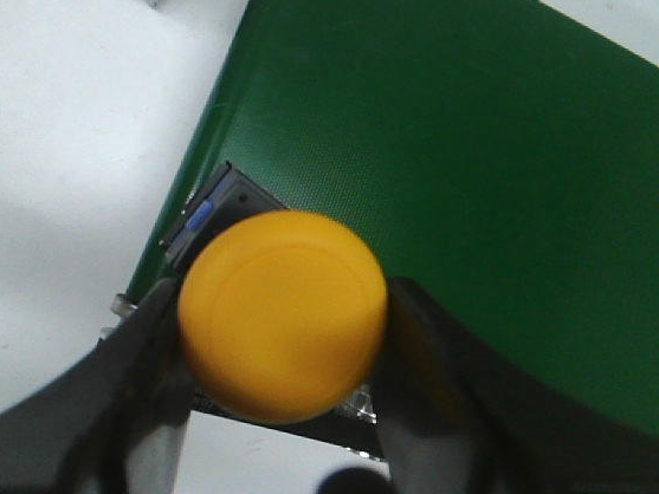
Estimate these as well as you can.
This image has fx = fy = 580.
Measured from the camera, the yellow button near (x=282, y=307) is 104 mm away.
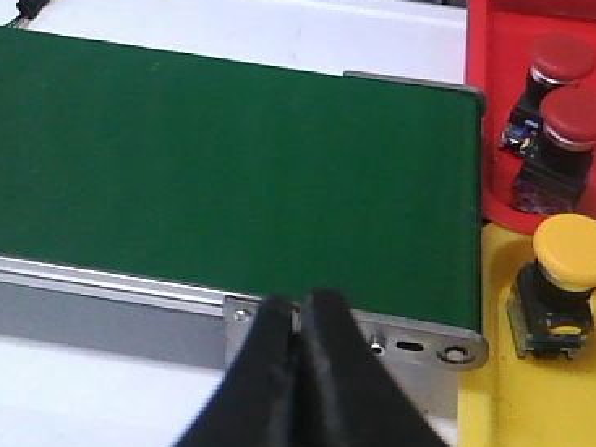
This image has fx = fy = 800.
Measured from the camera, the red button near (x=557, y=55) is 447 mm away.
